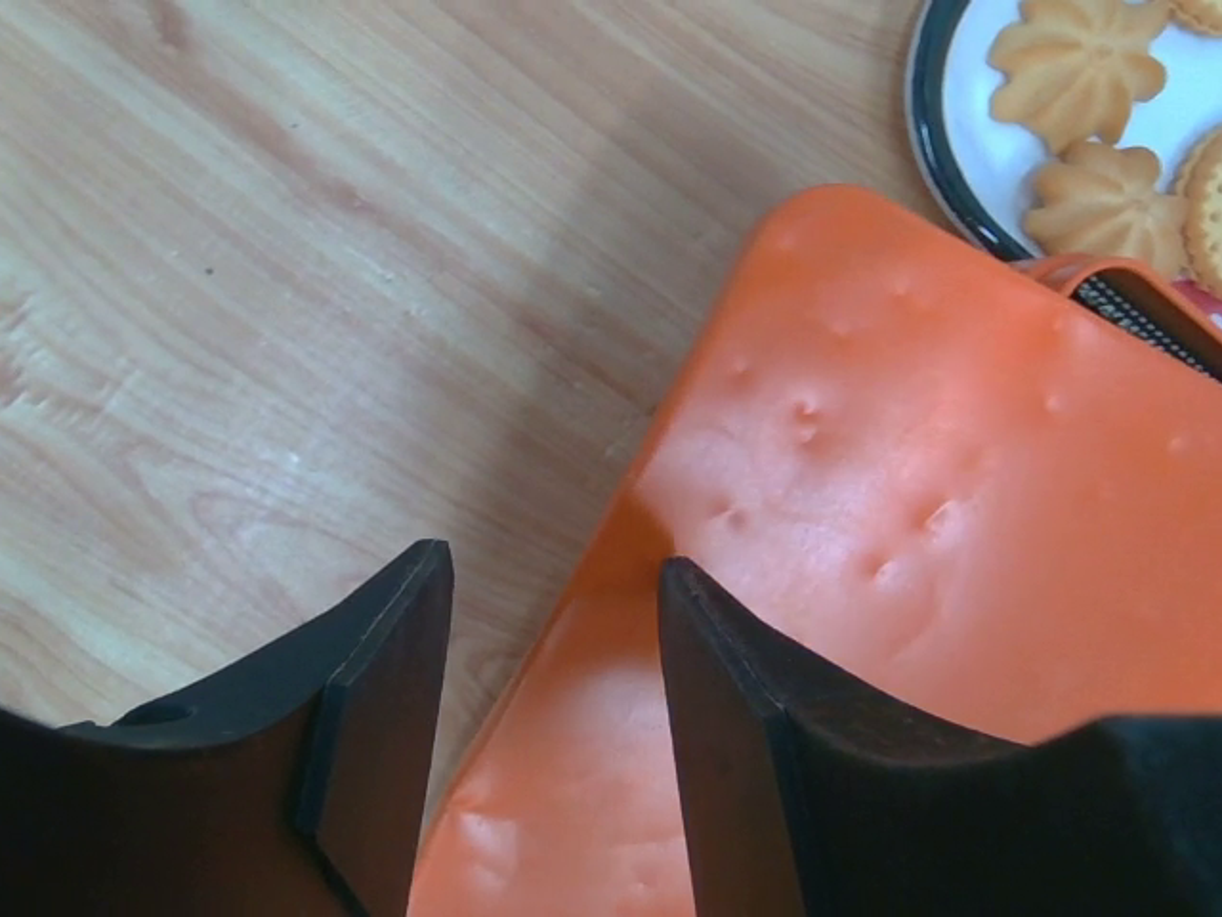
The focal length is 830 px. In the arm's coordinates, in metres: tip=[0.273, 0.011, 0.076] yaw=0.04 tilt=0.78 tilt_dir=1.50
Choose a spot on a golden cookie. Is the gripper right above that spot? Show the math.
Golden cookie: at (1074, 58)
Going straight down, the gripper lands at: (522, 513)
Gap right in the image ~ 0.134 m
Gap up in the image ~ 0.117 m
Image right, in the arm's axes = (cos(yaw), sin(yaw)) = (cos(0.04), sin(0.04)) = (0.999, 0.040)
Image up, in the arm's axes = (-sin(yaw), cos(yaw)) = (-0.040, 0.999)
Move = gap right * image right + gap up * image up = 0.134 * (0.999, 0.040) + 0.117 * (-0.040, 0.999) = (0.129, 0.122) m
New position = tip + move = (0.273, 0.011) + (0.129, 0.122) = (0.402, 0.133) m
Length of the move = sqrt(0.129**2 + 0.122**2) = 0.178 m
Lined up (within 0.02 m)? 0.178 >= 0.02, so no
